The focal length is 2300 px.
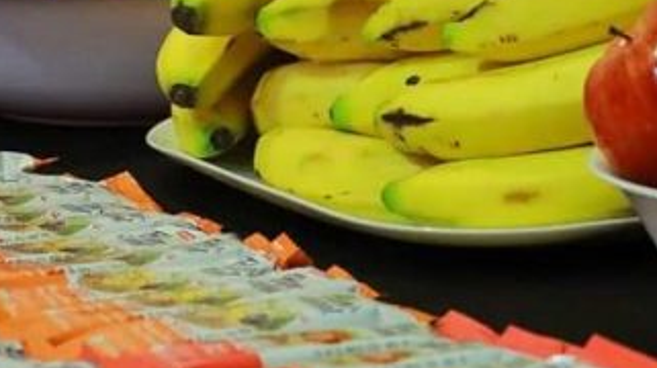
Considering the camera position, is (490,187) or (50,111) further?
(50,111)

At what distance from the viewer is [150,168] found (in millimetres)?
1460

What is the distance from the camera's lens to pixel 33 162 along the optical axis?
4.63 ft

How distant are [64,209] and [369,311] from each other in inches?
11.0

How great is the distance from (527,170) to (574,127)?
35mm

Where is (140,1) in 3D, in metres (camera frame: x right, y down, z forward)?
(-0.12, -0.12, 1.49)

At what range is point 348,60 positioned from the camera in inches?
52.7

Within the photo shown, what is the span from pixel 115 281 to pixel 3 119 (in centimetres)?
50

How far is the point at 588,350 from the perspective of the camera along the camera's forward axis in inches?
39.2

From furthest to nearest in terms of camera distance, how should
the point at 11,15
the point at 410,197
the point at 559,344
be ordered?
the point at 11,15, the point at 410,197, the point at 559,344

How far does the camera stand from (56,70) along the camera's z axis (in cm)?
152

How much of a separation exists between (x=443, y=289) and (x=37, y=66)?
1.48 feet

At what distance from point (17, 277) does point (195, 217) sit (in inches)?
6.8

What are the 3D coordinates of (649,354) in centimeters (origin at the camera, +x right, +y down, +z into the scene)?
(15, 8, 106)

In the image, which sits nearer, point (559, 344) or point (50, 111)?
point (559, 344)

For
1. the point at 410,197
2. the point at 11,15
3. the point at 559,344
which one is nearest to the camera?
the point at 559,344

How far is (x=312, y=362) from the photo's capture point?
3.25ft

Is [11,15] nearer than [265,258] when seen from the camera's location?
No

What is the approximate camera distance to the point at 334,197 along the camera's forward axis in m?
1.26

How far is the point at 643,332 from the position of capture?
1.10 metres

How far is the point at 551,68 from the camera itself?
121 cm

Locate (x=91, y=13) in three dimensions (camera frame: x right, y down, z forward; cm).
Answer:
(-15, -11, 149)

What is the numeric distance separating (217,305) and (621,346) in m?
0.20
